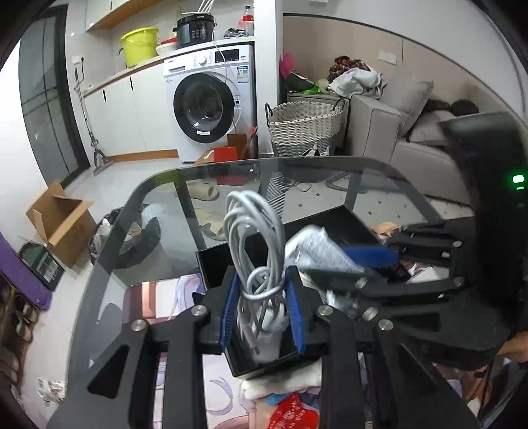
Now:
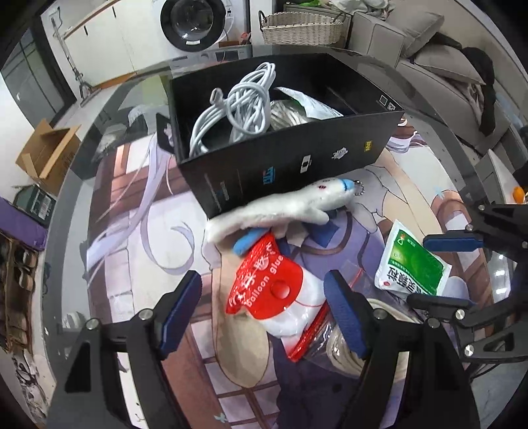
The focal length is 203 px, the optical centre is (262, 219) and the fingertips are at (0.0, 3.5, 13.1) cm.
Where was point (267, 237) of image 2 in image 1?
[292, 395]
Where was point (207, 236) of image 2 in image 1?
[243, 392]
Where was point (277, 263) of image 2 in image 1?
[300, 414]
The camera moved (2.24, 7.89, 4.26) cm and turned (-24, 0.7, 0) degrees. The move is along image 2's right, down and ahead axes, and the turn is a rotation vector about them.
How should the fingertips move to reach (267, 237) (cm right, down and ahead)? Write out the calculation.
Same point in image 1: (292, 395)
Lens distortion: too large to triangulate
Depth by eye ≈ 13.8 cm
Right of the camera = (x - centre x) * depth / focal length = (267 - 262) * 13.8 / 203 = 0.3 cm
Down from the camera = (y - centre y) * depth / focal length = (237 - 219) * 13.8 / 203 = 1.2 cm
Offset = (right, down, depth) - fingertips = (0.3, 1.2, 13.8) - (0.0, 3.5, 13.1) = (0.3, -2.3, 0.7) cm
Between the fingers? no
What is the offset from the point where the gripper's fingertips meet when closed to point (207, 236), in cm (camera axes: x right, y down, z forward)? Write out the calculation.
Same point in image 1: (243, 392)
Lens distortion: too large to triangulate
Depth by eye ≈ 14.3 cm
Right of the camera = (x - centre x) * depth / focal length = (207 - 262) * 14.3 / 203 = -3.9 cm
Down from the camera = (y - centre y) * depth / focal length = (236 - 219) * 14.3 / 203 = 1.2 cm
Offset = (right, down, depth) - fingertips = (-3.9, 1.2, 14.3) - (0.0, 3.5, 13.1) = (-3.9, -2.3, 1.2) cm
Between the fingers? no
